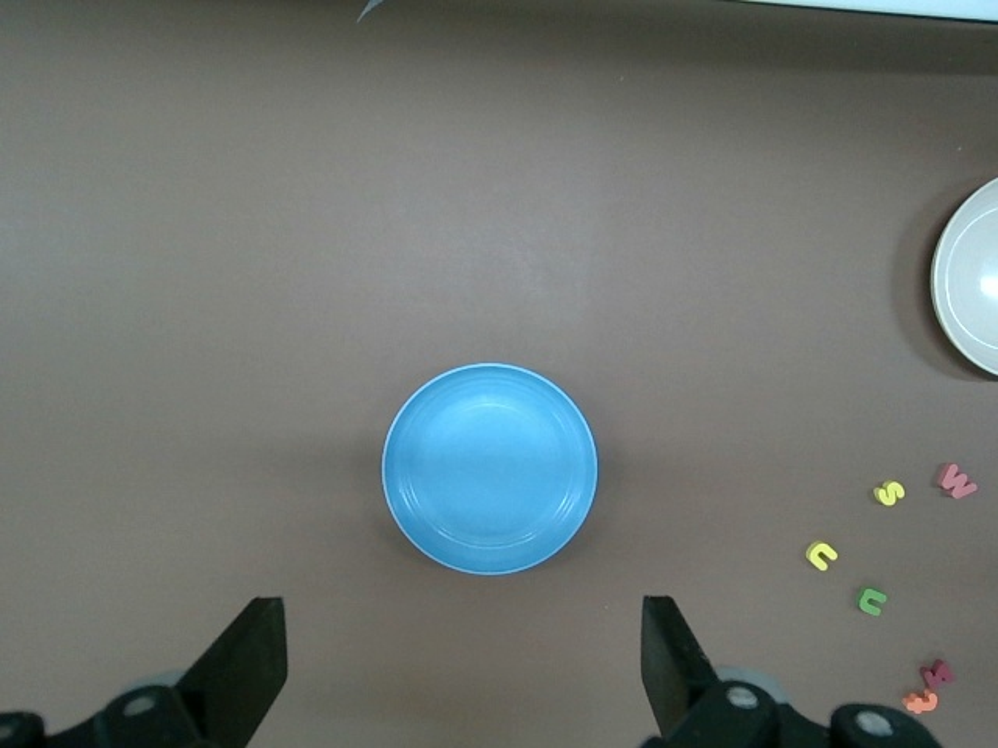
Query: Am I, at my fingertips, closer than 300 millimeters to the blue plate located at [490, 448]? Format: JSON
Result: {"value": false}
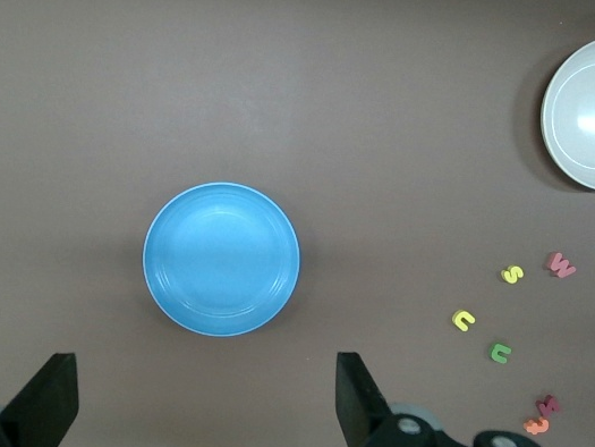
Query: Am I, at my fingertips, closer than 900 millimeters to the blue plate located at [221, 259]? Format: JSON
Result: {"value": true}
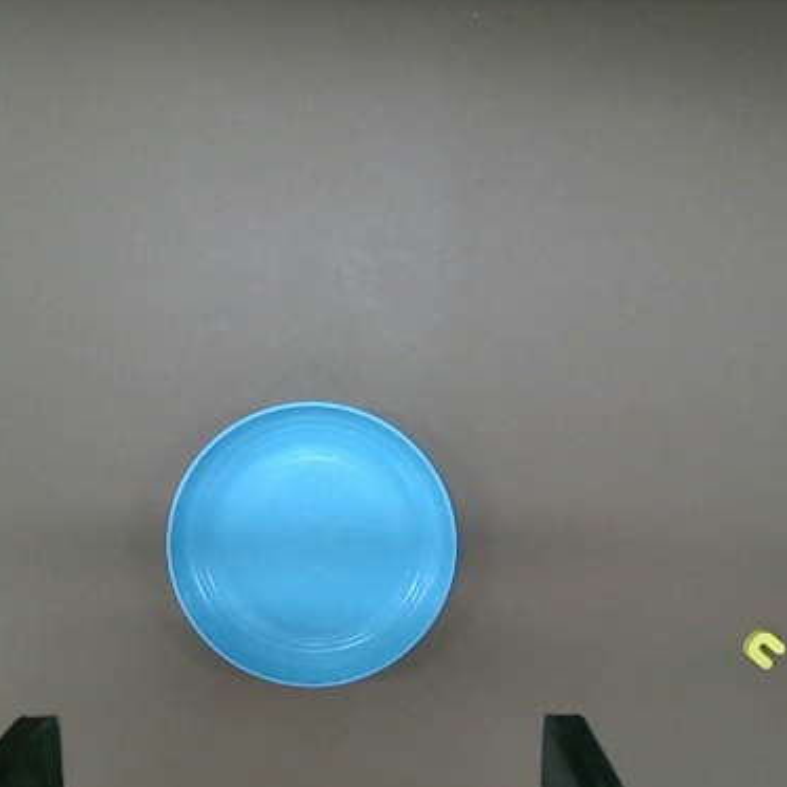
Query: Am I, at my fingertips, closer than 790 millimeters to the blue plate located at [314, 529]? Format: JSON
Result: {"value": true}
